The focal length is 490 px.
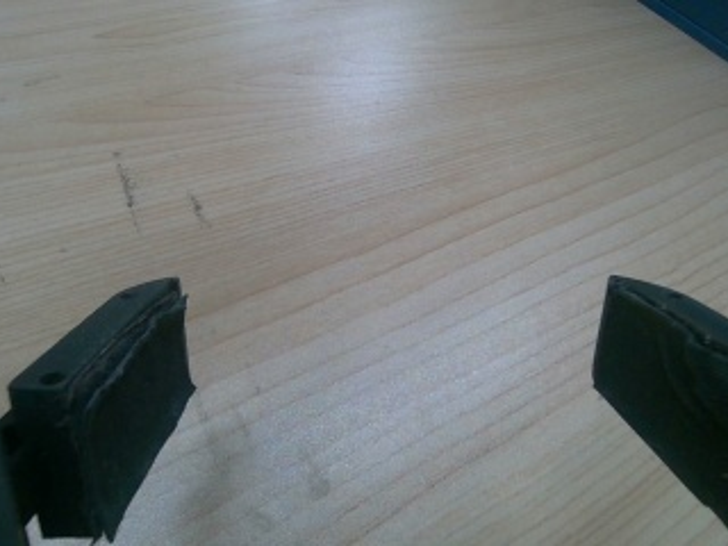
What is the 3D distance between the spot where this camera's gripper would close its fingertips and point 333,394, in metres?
0.042

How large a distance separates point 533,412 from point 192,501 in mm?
97

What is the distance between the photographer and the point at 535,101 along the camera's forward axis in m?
0.236

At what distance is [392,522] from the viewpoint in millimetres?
124

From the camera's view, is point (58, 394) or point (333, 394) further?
point (333, 394)

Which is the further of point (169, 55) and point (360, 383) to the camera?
point (169, 55)

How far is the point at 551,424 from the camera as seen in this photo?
14.6 cm

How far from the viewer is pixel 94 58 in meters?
0.210

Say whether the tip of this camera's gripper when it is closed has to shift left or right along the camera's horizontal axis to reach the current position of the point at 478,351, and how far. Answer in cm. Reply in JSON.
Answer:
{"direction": "right", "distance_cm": 3.2}

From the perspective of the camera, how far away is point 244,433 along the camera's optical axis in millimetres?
130

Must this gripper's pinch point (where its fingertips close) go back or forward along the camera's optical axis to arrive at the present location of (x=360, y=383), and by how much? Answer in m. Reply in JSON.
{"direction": "forward", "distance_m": 0.031}

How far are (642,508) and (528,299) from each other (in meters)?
0.067

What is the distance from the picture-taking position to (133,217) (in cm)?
16.4

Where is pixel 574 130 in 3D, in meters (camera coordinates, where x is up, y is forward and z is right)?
(0.064, 0.227, 0.095)

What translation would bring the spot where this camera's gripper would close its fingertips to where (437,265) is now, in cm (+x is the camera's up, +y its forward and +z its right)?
(0.9, 5.9, 2.1)

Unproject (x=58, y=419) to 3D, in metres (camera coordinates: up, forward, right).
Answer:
(-0.018, 0.059, -0.038)

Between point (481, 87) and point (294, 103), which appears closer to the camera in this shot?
point (294, 103)

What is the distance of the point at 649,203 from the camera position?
0.206 metres

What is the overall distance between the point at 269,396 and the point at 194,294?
0.135ft

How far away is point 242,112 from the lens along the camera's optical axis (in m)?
0.202

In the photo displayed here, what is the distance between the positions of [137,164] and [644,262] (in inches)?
7.55

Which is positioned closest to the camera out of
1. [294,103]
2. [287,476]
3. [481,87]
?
[287,476]

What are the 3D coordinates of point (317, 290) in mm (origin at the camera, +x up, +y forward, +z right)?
(-5, 159, -15)

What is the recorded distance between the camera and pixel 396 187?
191 mm

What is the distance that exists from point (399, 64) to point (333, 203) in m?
0.097

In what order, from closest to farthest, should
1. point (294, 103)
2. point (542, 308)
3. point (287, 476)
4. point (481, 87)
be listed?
point (287, 476) < point (542, 308) < point (294, 103) < point (481, 87)

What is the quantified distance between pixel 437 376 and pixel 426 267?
0.130 feet
